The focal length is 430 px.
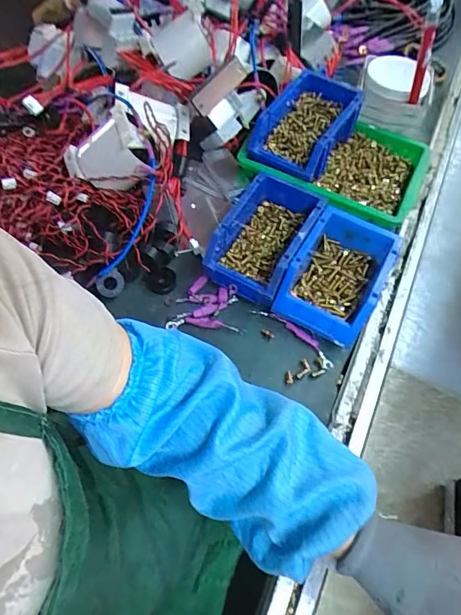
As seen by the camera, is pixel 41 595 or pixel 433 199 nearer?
pixel 41 595

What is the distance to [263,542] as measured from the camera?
342mm

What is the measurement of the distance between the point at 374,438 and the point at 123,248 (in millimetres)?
381

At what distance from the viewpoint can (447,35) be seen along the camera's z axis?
993 mm

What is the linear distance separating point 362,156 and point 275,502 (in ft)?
1.789

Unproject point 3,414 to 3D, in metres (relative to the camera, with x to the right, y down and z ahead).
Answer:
(-0.124, 0.058, 0.236)

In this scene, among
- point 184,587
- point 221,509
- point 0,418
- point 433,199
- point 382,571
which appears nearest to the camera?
point 0,418

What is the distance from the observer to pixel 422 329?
601mm

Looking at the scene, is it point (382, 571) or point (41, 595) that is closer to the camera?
point (41, 595)

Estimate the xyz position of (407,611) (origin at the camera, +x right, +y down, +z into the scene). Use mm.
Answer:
(116, 200, 286)

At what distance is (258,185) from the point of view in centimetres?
59.5

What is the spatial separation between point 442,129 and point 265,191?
463 mm

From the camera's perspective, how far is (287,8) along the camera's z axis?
0.789 metres

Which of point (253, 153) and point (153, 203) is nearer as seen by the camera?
point (153, 203)

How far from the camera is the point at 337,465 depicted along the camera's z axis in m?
0.332

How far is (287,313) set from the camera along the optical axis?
0.536 meters

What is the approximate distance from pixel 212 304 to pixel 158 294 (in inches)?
2.79

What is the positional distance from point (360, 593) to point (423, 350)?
303 mm

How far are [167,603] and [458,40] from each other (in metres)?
1.283

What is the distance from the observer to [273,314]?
0.548m

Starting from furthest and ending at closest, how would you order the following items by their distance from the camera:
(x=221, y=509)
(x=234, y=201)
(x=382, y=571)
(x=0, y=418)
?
(x=234, y=201) > (x=221, y=509) > (x=382, y=571) > (x=0, y=418)

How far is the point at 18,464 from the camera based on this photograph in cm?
24.7

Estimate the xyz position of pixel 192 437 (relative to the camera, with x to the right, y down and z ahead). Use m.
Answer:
(-0.030, 0.105, 0.349)
